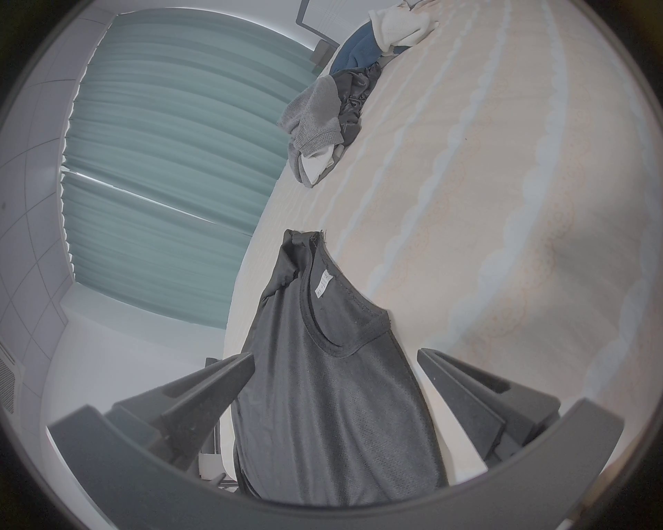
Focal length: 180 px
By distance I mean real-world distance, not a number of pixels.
* **est. distance pixel (251, 418) to pixel (473, 257):** 46 cm.
* **closest to lens, pixel (445, 234) or pixel (251, 418):** Pixel (445, 234).
* **estimated depth of pixel (408, 200):** 14 cm.
* **sensor-to-pixel (261, 277) distance:** 55 cm.
* **pixel (261, 277) / pixel (292, 228) distance:** 23 cm.
